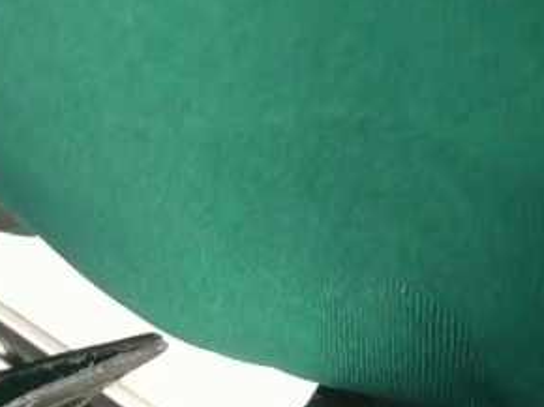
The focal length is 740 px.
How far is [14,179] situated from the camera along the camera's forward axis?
173mm

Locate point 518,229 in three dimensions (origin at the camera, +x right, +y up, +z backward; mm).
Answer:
(36, -4, -105)

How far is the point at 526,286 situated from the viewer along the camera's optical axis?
0.11 meters

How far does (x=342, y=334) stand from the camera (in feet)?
0.39

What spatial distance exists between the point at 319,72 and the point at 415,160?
0.02 meters

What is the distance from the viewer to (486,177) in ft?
0.34

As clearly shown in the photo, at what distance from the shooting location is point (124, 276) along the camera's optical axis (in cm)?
15.7

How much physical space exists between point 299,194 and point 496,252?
0.106 ft

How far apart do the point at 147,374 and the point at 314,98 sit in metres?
0.35

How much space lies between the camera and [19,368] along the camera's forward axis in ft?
0.66

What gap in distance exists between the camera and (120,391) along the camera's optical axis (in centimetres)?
51.6

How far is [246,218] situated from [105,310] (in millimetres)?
307

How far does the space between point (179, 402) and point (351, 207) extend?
334mm

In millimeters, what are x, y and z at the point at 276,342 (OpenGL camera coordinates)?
(1, -24, -127)

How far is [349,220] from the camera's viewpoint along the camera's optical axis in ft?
0.38

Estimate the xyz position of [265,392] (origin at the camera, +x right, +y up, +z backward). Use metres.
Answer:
(-0.003, -0.081, -0.314)

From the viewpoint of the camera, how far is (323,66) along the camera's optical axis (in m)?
0.11
